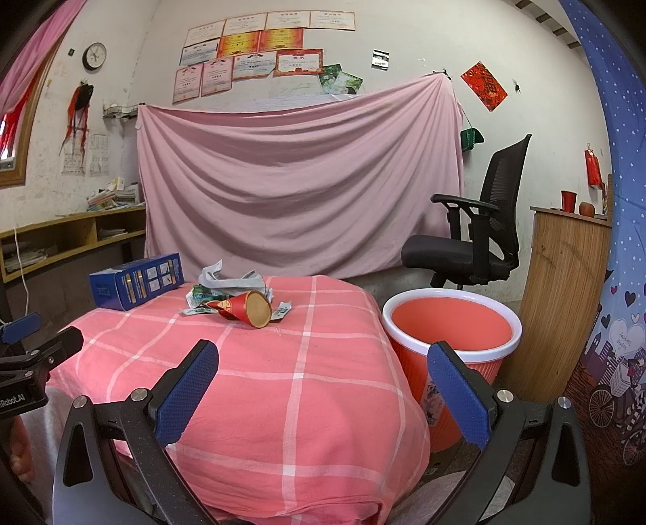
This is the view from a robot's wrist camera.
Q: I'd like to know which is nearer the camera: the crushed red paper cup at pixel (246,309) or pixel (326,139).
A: The crushed red paper cup at pixel (246,309).
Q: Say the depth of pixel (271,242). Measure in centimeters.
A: 126 centimeters.
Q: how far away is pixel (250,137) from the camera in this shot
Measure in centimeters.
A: 112 centimeters.
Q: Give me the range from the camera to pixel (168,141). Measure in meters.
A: 1.07 meters.
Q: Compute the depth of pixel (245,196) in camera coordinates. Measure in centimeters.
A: 119 centimeters.
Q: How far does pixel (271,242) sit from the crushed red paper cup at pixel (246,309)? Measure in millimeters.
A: 978 millimeters.
